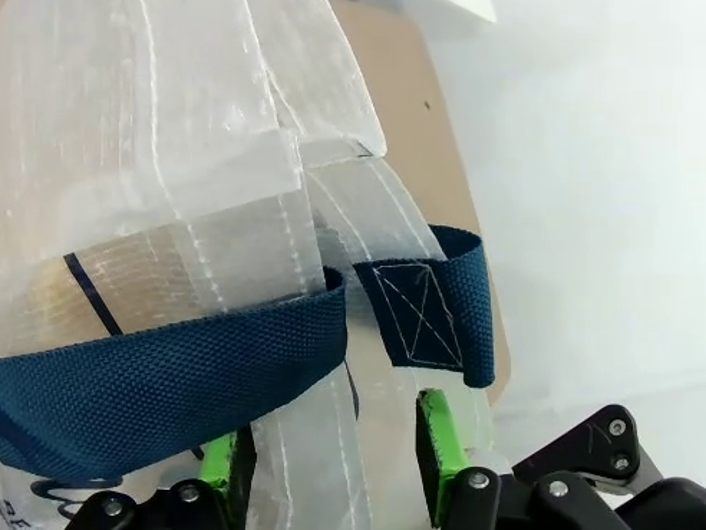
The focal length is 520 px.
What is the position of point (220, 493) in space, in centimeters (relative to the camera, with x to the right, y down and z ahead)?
(-2.9, 4.8, 10.0)

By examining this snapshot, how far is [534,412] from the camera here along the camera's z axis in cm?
118.3

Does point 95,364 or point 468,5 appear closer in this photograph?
point 95,364

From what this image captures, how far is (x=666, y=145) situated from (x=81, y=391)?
3.671 feet

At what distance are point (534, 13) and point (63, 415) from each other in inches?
45.60

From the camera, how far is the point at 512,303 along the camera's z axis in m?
1.159

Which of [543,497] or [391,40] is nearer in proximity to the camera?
[543,497]

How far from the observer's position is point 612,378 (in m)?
1.067

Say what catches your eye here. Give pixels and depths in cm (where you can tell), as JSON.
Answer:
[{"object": "bag", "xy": [148, 188]}, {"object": "navy handle", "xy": [119, 382], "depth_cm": 10.7}]

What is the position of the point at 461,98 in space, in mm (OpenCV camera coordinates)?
(242, -380, 1119)

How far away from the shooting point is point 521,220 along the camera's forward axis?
3.633 feet

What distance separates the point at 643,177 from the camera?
0.957 m

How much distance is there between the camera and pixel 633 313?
1016 millimetres

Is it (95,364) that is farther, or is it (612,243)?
(612,243)

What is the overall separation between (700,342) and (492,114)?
2.250 ft

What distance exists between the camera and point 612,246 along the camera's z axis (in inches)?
39.99

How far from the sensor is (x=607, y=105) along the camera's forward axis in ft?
3.167

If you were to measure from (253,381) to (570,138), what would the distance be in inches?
41.85
